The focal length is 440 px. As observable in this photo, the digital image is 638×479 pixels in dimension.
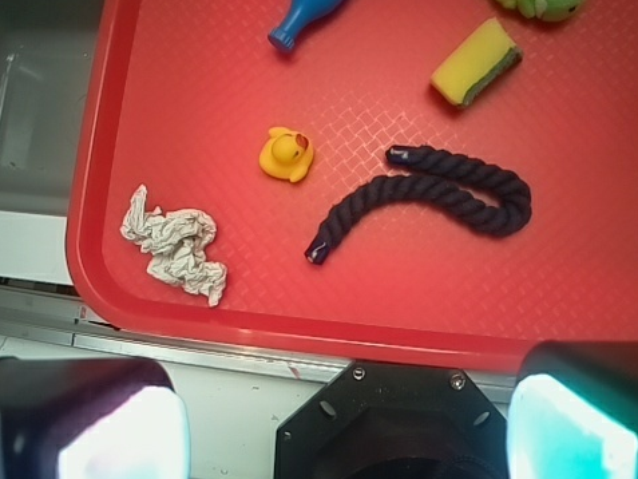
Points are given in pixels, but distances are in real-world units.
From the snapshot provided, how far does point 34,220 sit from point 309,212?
19.4 centimetres

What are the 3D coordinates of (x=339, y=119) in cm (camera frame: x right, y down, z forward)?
(1.3, -7.9, 29.0)

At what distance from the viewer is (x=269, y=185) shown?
29.0cm

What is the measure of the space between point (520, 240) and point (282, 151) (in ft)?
0.53

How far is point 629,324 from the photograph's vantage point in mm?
270

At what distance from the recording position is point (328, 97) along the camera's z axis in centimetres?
29.1

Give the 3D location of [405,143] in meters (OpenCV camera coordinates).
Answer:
(0.057, -0.062, 0.285)

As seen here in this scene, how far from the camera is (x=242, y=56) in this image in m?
0.30

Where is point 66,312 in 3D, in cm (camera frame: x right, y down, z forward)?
(-17.2, 5.0, 29.9)

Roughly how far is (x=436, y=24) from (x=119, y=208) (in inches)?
9.77

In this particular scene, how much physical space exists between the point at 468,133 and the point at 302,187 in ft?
0.38

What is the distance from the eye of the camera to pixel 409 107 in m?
0.29

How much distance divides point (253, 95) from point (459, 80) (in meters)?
0.13

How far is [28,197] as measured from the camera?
1.012 feet

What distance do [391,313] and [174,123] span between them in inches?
7.55

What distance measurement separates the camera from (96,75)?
29.2 cm

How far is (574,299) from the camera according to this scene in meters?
0.27

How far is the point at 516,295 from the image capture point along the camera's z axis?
0.903ft
